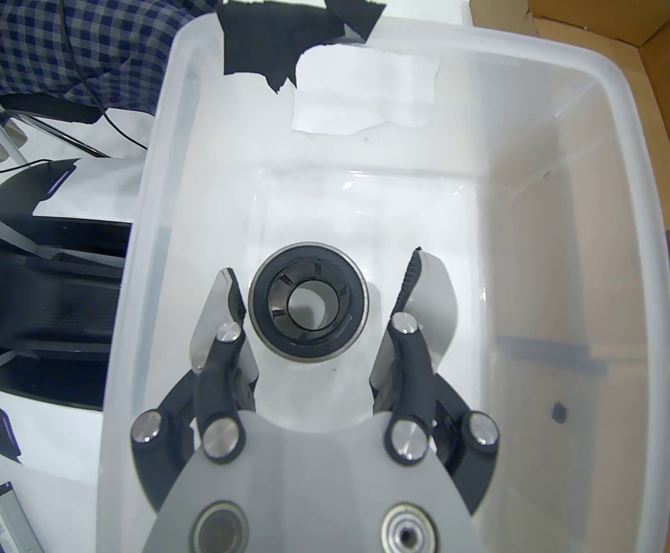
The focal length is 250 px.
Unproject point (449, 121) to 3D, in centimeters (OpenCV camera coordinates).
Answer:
(7.3, -8.4, 13.8)

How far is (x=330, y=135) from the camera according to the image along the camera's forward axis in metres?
0.159

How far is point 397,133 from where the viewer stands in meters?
0.151

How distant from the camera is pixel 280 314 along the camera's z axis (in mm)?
111

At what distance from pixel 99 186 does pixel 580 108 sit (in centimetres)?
64.9

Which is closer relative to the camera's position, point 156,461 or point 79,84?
point 156,461

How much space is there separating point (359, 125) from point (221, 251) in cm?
12.4

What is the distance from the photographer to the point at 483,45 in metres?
0.096

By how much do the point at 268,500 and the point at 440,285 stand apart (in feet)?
0.278

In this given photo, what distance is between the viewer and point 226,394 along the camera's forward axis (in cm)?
6.8

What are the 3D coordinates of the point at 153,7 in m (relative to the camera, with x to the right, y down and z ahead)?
(-0.200, -0.313, 0.269)

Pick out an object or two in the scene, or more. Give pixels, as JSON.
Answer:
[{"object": "clear plastic bin", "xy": [591, 173]}]

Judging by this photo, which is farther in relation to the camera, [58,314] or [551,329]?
[58,314]

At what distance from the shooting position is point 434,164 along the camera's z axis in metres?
0.178

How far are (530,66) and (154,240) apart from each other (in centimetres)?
17.2

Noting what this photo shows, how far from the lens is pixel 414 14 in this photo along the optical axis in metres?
0.217

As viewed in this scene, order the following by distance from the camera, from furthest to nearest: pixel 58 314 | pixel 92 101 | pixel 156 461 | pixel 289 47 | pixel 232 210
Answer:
pixel 58 314
pixel 92 101
pixel 232 210
pixel 289 47
pixel 156 461

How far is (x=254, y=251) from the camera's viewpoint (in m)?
0.181
